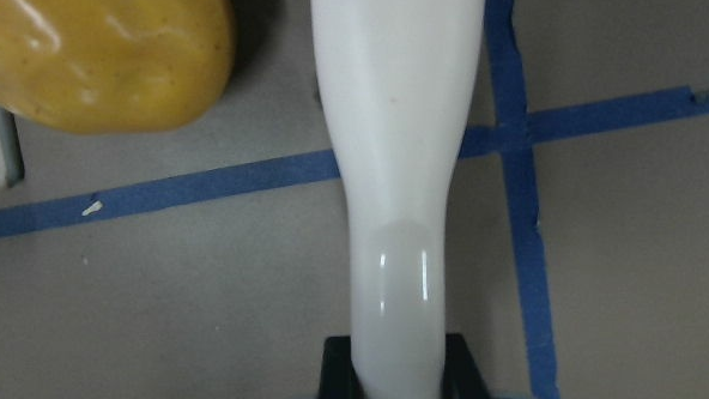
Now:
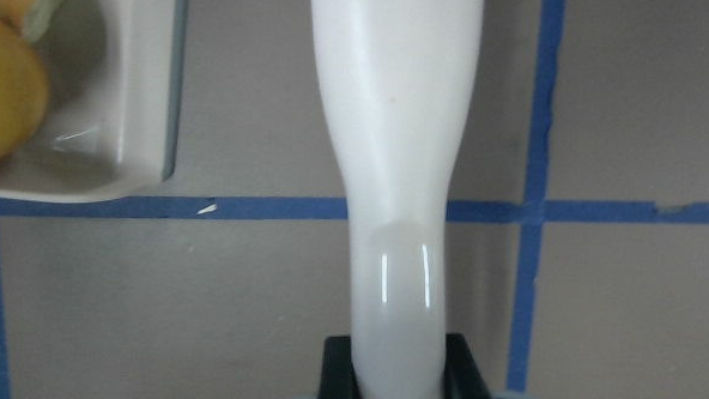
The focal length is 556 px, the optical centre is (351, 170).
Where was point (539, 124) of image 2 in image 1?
[498, 9]
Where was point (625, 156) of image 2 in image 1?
[633, 29]
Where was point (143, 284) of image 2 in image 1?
[44, 314]
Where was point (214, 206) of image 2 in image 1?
[101, 203]
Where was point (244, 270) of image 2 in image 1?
[158, 276]
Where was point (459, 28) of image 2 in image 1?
moved
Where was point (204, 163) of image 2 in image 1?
[74, 152]
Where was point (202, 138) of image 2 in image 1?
hidden
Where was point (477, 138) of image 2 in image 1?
hidden
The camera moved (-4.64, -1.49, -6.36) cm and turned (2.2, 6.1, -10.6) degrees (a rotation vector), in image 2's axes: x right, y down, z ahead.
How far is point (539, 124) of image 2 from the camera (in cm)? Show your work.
In image 1: (498, 9)
Lens distortion: small
With the camera's turn undone = (498, 9) rotated by (-2.2, -6.1, 10.6) degrees = (459, 59)
Disparity in x = 459 - 539 = -80 px
Pixels from centre = 459 - 351 = 108 px
Depth = (focal length * move right - pixels from centre * move ahead) / disparity = (556 * (-4.64) - 108 * (-6.36)) / (-80) = (-2579.84 - (-686.88)) / (-80) = -1892.96 / (-80) = 23.7 cm
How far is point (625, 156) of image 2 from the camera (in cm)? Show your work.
In image 1: (633, 29)
Lens distortion: small
With the camera's turn undone = (633, 29) rotated by (-2.2, -6.1, 10.6) degrees = (578, 103)
Disparity in y = 103 - 156 = -53 px
Pixels from centre = 103 - 170 = -67 px
Depth = (focal length * move down - pixels from centre * move ahead) / disparity = (556 * (-1.49) - (-67) * (-6.36)) / (-53) = (-828.44 - 426.12) / (-53) = -1254.56 / (-53) = 23.7 cm
